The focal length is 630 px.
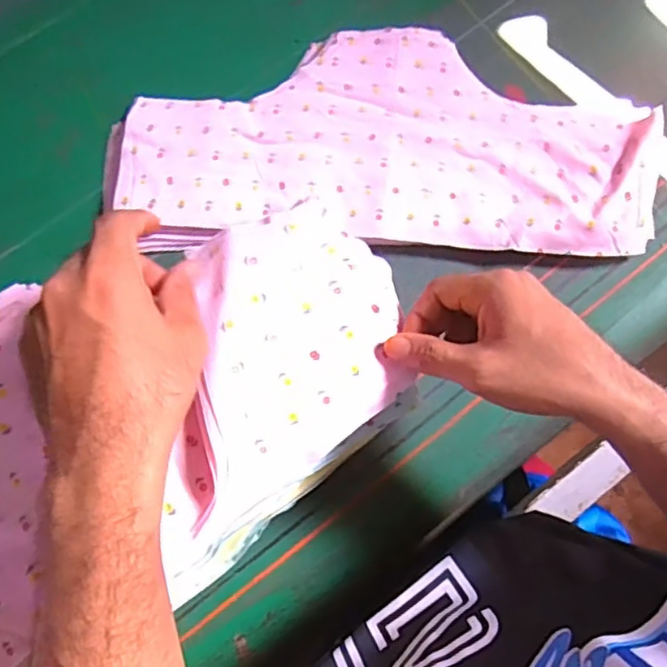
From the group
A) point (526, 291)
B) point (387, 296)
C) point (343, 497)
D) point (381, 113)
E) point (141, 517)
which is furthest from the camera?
point (381, 113)

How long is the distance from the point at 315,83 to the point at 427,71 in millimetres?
104

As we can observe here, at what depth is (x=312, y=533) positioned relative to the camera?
514 millimetres

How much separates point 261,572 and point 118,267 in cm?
29.6

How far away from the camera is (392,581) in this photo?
20.34 inches

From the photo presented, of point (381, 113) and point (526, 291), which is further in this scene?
point (381, 113)

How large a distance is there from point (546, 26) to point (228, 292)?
45.3 centimetres

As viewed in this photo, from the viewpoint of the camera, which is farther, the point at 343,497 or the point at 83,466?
the point at 343,497

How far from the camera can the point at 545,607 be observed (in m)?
0.33

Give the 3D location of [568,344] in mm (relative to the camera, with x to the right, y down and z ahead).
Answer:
(131, 6, 344)

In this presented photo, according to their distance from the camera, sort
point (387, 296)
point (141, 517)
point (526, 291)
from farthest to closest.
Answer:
point (387, 296) → point (526, 291) → point (141, 517)

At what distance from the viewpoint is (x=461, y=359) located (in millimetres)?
359

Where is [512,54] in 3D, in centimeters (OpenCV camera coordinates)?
(17.5, -27.2, 61.2)

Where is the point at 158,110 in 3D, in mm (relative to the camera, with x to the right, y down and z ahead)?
(-160, -205, 598)

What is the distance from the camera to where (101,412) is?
0.30m

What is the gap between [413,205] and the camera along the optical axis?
1.800 ft

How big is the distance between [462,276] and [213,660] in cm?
35.3

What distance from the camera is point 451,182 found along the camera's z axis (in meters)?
0.55

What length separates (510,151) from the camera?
0.55 meters

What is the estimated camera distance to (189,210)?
567 mm

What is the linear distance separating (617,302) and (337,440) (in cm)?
31.8

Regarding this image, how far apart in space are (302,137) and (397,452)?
293 mm

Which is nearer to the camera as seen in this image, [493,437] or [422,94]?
[493,437]
